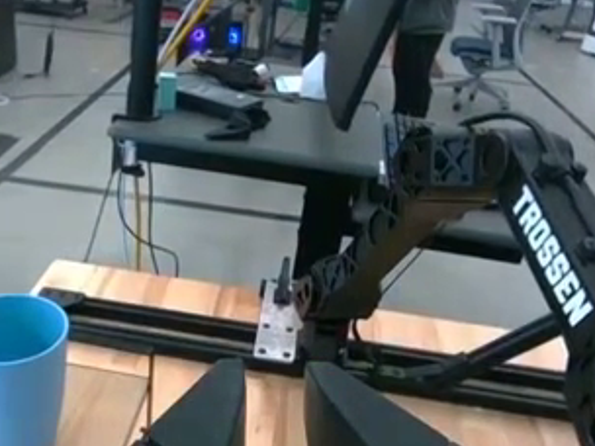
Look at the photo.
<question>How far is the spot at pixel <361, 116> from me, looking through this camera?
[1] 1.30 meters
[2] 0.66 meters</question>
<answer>[1] 1.30 meters</answer>
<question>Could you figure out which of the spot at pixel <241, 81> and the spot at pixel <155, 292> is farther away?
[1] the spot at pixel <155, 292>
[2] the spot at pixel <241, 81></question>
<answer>[2] the spot at pixel <241, 81></answer>
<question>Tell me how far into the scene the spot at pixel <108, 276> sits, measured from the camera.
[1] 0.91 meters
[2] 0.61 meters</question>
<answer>[1] 0.91 meters</answer>
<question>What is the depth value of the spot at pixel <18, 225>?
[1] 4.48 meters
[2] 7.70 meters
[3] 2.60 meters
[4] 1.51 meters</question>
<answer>[3] 2.60 meters</answer>
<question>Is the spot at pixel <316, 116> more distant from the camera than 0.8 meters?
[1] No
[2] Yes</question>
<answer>[2] Yes</answer>
